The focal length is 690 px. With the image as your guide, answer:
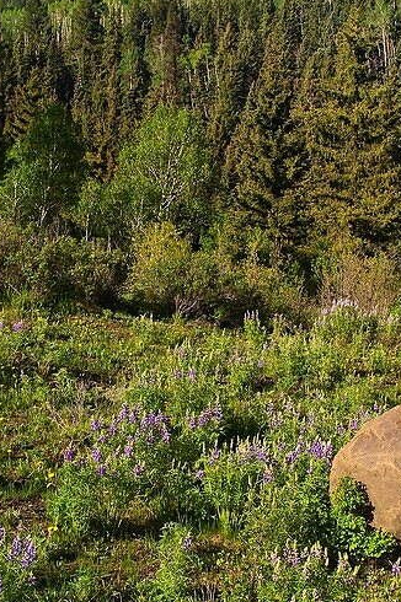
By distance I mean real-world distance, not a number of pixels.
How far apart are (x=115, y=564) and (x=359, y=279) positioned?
1354cm

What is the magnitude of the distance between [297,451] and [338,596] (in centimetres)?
281

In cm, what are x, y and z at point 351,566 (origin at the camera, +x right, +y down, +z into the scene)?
(119, 210, 553)

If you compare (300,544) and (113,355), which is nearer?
(300,544)

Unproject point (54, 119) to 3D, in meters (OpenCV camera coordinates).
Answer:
(-9.21, -11.50, 42.75)

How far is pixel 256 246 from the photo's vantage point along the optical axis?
26351 mm

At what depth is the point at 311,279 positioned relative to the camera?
67.9 ft

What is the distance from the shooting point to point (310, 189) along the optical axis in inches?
1360

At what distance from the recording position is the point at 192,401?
8.49 metres

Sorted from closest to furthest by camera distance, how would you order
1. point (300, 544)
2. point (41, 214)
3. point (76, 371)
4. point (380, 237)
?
point (300, 544)
point (76, 371)
point (380, 237)
point (41, 214)

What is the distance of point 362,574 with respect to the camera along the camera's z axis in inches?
222

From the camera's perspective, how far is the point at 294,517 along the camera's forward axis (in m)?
5.81

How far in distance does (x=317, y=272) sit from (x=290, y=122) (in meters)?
19.1

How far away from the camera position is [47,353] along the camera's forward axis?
9.94m

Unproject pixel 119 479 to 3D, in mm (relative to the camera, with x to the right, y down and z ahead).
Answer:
(-743, 1635, 6372)

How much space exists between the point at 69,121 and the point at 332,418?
40.7 m

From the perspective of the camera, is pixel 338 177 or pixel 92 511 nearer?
pixel 92 511

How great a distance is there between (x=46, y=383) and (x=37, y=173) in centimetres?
3122

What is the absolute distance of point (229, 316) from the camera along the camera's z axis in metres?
14.5

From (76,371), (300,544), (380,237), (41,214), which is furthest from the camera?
(41,214)

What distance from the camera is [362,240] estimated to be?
29.6m

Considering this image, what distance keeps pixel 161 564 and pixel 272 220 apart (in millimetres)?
32480

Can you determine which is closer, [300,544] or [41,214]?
[300,544]
